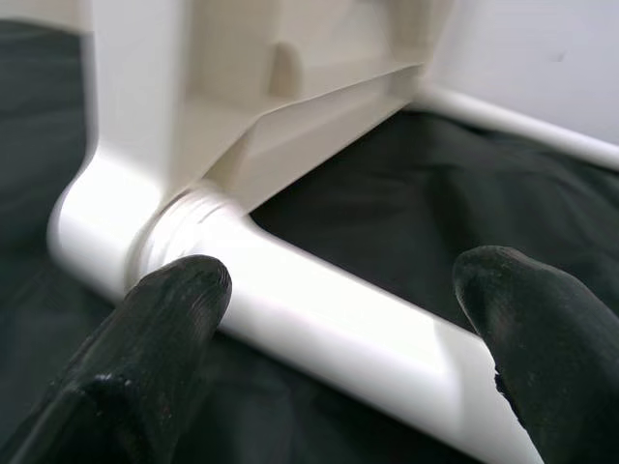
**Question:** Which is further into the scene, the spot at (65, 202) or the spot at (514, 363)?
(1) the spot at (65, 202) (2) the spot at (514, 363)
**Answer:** (1) the spot at (65, 202)

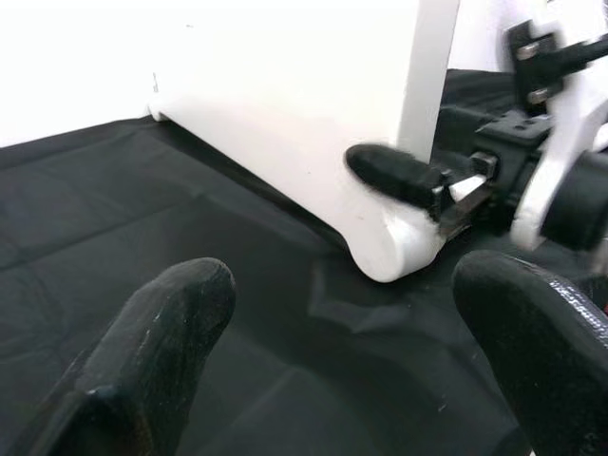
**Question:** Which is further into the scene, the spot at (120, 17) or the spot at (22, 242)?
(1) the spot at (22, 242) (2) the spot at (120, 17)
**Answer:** (2) the spot at (120, 17)

